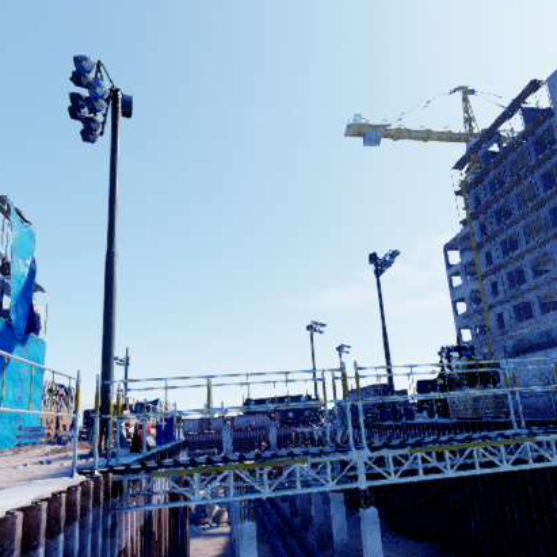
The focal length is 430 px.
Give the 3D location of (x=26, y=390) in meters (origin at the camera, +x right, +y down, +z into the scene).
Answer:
(-17.29, 7.89, 30.20)

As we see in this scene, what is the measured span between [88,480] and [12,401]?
27596mm

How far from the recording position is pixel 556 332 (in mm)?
14371

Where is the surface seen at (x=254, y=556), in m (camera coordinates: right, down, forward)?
(-0.90, 10.60, 15.71)

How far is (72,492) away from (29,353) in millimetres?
30753

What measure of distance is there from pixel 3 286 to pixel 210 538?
23222 millimetres

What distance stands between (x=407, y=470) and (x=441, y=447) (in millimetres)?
18353

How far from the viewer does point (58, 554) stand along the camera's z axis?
3.94 meters

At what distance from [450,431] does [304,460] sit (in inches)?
585

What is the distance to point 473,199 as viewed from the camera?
187 feet

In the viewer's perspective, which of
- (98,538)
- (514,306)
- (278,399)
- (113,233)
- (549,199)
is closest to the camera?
(98,538)

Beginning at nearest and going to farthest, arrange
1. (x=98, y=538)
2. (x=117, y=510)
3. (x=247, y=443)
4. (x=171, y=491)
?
1. (x=98, y=538)
2. (x=117, y=510)
3. (x=171, y=491)
4. (x=247, y=443)

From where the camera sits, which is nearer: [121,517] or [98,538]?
[98,538]

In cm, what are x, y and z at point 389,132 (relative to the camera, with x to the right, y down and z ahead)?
(1906, -2444, 7498)

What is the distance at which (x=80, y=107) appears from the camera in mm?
15132

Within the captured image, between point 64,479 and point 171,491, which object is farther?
point 171,491

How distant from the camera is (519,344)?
16129 mm

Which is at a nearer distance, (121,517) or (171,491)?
(121,517)

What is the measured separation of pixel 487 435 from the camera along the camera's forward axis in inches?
292

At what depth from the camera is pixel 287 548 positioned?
22.6 meters

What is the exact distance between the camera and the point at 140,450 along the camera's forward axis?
13.2m

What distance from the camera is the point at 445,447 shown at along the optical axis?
6.76 m

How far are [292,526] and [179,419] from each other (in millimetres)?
11776
